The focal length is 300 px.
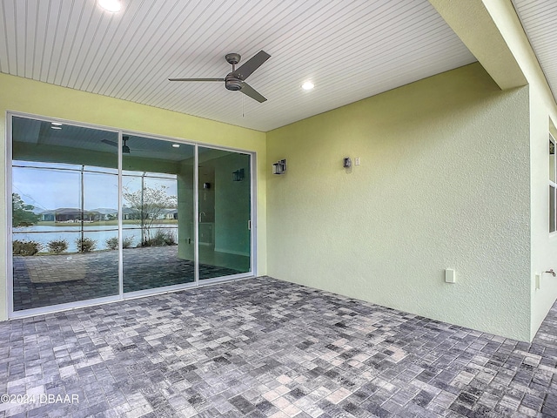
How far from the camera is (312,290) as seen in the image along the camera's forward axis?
488 cm

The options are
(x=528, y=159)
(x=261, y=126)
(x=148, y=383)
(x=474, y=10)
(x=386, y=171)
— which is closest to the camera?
(x=474, y=10)

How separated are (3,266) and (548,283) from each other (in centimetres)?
655

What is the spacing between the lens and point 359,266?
4344mm

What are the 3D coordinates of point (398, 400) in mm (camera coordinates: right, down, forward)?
(811, 1295, 2018)

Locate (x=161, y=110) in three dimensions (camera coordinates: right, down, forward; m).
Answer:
(-1.86, -1.57, 4.73)

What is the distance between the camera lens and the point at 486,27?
198 cm

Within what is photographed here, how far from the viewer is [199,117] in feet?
16.9

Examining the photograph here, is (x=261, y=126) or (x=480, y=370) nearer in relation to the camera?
(x=480, y=370)

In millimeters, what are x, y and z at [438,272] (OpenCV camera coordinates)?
(1872, 740, 3488)

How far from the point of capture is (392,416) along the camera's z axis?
6.09ft

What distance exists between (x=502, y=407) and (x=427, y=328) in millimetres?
1297

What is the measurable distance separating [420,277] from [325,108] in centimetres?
281

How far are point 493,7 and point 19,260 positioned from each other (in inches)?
207

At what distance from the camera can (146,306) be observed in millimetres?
4082

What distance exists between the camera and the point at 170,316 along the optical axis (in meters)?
3.65

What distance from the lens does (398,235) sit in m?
3.87

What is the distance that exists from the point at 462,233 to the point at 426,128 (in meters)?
1.30

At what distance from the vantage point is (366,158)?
4238 mm

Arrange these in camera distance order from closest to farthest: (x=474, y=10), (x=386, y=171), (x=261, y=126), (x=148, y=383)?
1. (x=474, y=10)
2. (x=148, y=383)
3. (x=386, y=171)
4. (x=261, y=126)

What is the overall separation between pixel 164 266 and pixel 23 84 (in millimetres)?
2996

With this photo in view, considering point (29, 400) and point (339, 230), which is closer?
point (29, 400)

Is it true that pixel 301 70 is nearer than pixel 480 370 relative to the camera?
No
